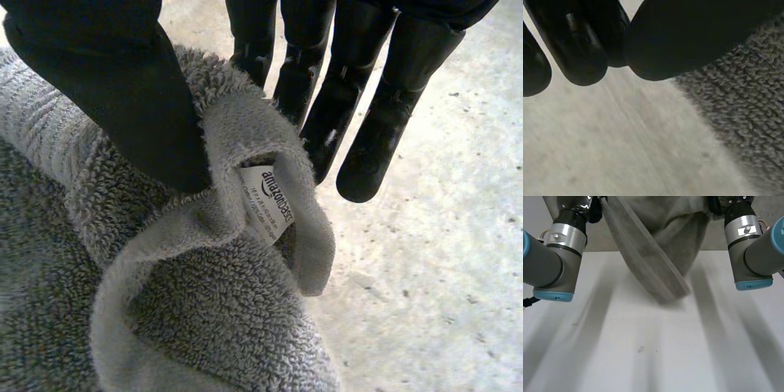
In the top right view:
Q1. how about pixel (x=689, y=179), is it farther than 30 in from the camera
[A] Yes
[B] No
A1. [B]

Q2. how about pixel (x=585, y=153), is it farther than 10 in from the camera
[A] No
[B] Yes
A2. [B]

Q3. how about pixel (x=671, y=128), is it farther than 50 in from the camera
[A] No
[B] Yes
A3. [A]

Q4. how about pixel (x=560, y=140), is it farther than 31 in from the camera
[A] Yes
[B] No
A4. [B]

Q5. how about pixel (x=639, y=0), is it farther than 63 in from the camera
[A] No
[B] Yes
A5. [A]

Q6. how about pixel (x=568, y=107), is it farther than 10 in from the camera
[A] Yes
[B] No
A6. [A]

